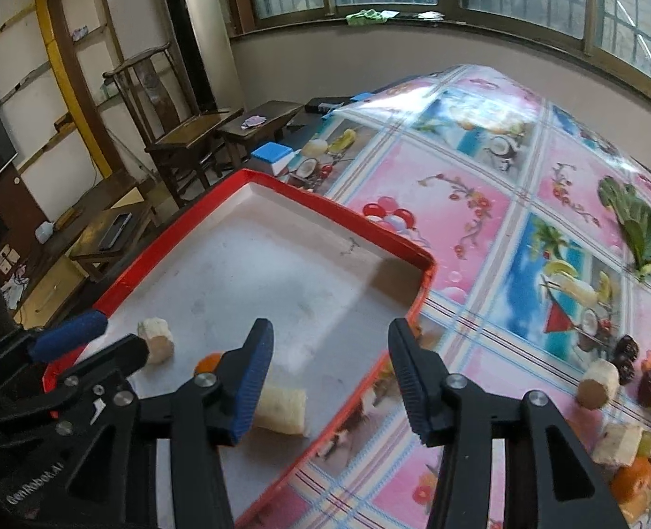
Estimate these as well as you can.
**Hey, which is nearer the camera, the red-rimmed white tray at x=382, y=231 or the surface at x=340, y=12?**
The red-rimmed white tray at x=382, y=231

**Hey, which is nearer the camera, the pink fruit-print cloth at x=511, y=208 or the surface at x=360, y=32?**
The pink fruit-print cloth at x=511, y=208

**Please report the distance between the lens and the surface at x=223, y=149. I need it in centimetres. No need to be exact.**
Roughly 166cm

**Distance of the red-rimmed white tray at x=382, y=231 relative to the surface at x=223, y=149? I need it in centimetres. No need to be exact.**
Roughly 176cm

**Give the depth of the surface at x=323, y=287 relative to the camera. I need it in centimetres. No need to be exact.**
Roughly 21cm

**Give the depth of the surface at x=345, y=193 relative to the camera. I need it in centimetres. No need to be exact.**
Roughly 25cm

